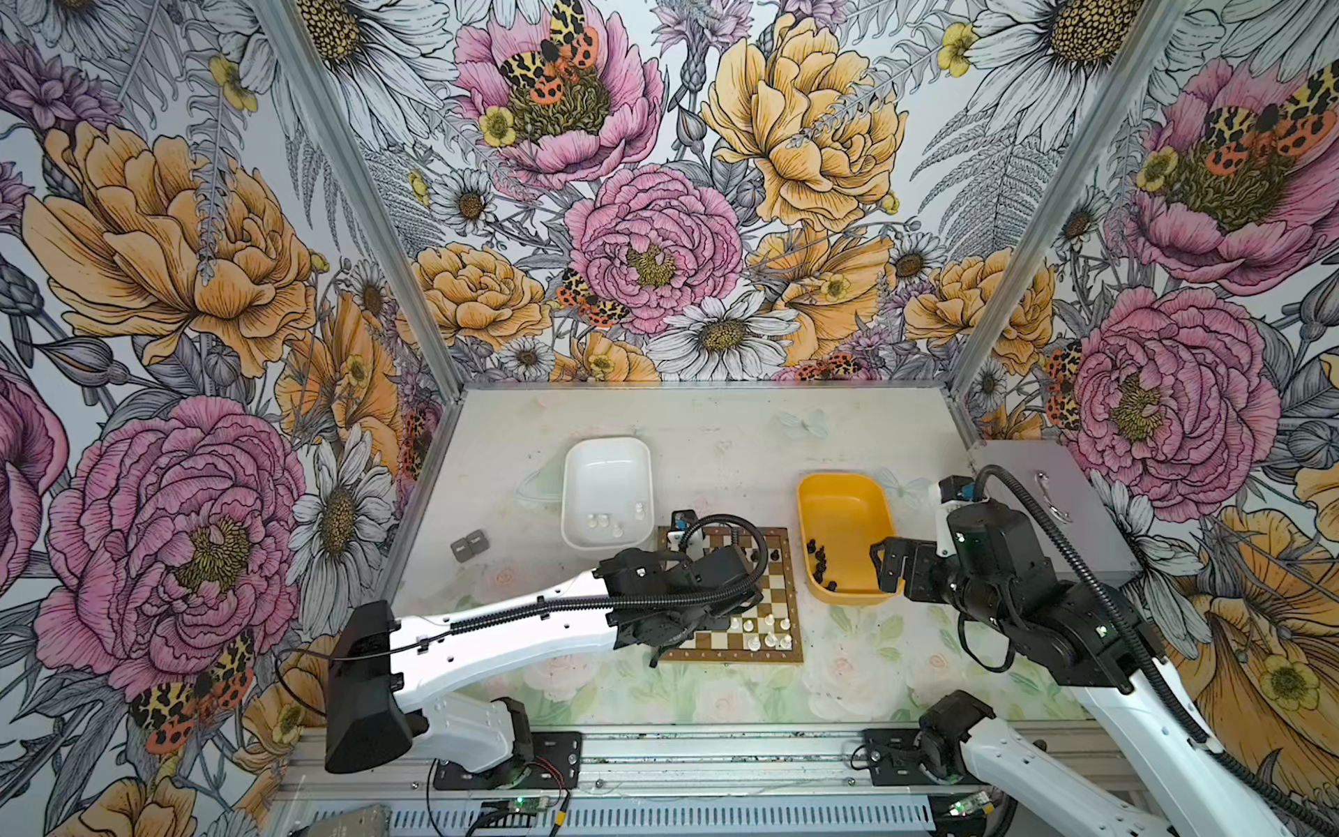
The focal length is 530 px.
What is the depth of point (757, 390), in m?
1.28
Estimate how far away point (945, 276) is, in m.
1.08
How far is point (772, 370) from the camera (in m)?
1.27
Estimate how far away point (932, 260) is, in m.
1.05
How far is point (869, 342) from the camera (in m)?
1.21
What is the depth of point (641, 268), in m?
1.06
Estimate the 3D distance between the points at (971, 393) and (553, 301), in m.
0.98
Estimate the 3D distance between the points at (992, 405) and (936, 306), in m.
0.25
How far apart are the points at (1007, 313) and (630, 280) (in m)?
0.78
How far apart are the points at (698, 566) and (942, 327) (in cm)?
91.5
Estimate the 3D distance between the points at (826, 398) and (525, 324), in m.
0.71
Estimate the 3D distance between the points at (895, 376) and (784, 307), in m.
0.37
